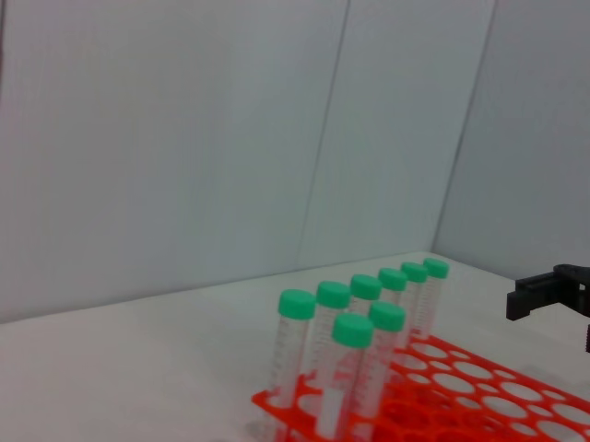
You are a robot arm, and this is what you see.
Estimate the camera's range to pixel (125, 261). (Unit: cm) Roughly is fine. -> Pixel (125, 261) sits 54cm from the camera.
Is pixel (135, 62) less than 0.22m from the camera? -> no
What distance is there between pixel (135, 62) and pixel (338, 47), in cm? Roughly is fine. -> The vector from pixel (135, 62) to pixel (338, 47) has a length of 27cm.
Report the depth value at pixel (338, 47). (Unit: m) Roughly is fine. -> Seen from the camera, pixel (338, 47) lies at a depth of 0.67m.
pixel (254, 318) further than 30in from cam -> no
